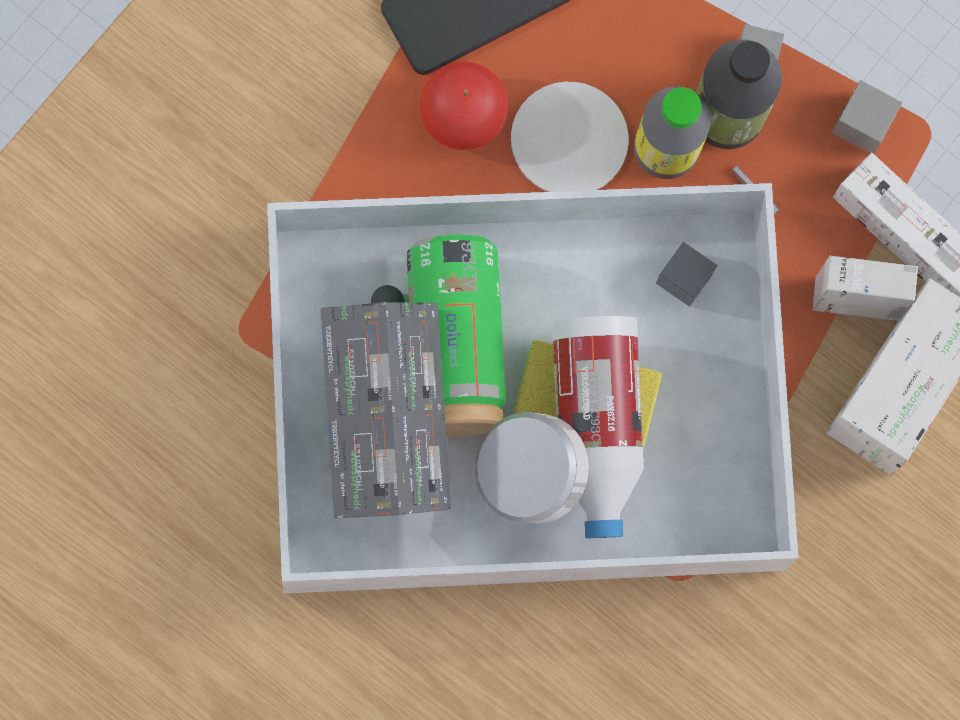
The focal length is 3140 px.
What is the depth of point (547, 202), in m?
2.50
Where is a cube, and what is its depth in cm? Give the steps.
Pixel: (867, 117)
Opposite edges: (853, 143), (881, 91)
Span in the image = √((881 − 853)² + (143 − 91)²) = 59 px
Physical span ≈ 4.8 cm
Distance from the camera = focal length × physical span ÷ span in the image = 3140 × 4.8 ÷ 59 = 255.5 cm
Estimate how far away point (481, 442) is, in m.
2.44
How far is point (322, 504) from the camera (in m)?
2.50
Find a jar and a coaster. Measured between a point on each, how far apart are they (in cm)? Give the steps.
Jar: at (464, 325), depth ≈ 246.3 cm
Coaster: at (569, 138), depth ≈ 257.0 cm
Offset in the image plane ≈ 17.6 cm
Depth offset = 257.0 − 246.3 = 10.7 cm
Straight-line distance = √(offset in the image plane² + depth offset²) = √(17.6² + 10.7²) = 20.6 cm
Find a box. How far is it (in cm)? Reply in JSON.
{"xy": [865, 288], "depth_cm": 247.8}
